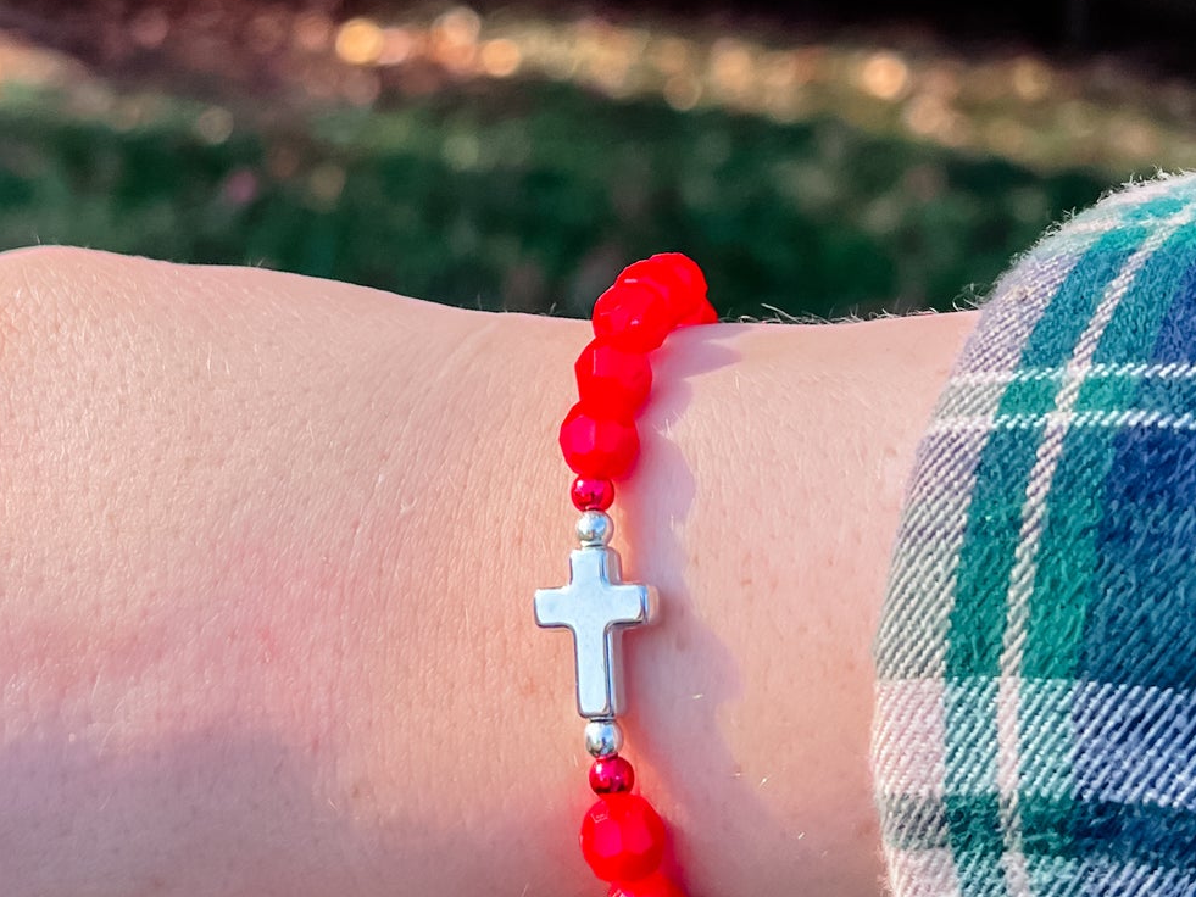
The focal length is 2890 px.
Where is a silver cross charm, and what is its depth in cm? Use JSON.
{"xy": [596, 616], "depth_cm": 25.7}
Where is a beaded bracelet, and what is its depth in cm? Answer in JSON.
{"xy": [599, 667], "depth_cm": 25.7}
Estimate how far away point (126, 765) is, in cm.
26.9
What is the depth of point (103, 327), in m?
0.282
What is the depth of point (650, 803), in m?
0.261
